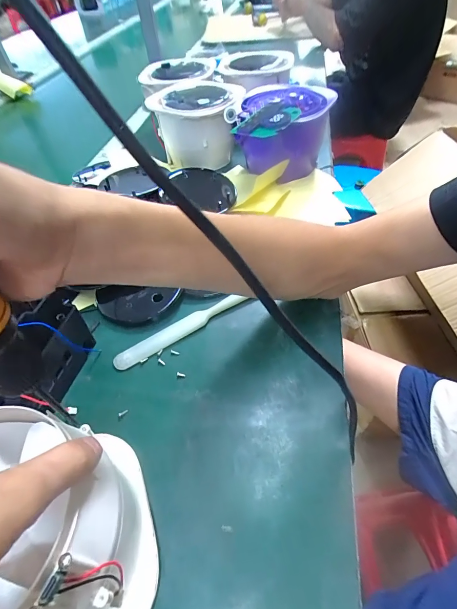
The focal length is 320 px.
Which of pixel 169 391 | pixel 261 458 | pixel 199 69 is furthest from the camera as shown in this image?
pixel 199 69

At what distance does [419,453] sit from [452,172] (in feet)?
1.964

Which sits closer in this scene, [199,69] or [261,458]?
[261,458]

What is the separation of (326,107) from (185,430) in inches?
17.76

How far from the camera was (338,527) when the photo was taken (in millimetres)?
219

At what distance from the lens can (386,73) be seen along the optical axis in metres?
1.080

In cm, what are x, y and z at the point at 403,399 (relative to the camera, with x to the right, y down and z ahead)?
(31.2, 17.0, 57.1)

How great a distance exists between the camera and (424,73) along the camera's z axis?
3.754 ft

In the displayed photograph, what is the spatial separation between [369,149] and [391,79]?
251 mm

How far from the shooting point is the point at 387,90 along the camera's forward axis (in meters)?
1.137

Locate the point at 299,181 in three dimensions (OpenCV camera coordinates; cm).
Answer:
(11.1, -19.2, 50.1)

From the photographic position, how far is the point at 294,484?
235mm

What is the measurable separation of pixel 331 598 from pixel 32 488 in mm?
195

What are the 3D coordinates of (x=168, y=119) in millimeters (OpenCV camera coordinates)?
(-89, -276, 476)

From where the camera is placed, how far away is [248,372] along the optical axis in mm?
300

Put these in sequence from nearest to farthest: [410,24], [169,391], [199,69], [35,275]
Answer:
[35,275], [169,391], [199,69], [410,24]

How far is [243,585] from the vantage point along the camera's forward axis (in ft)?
0.674

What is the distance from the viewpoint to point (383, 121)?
4.048 ft

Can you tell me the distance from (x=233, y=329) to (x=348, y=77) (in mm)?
1184

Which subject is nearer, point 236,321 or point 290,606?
point 290,606

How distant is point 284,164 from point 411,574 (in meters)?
0.937

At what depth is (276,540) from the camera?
0.218 metres

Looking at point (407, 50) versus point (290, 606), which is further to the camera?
point (407, 50)
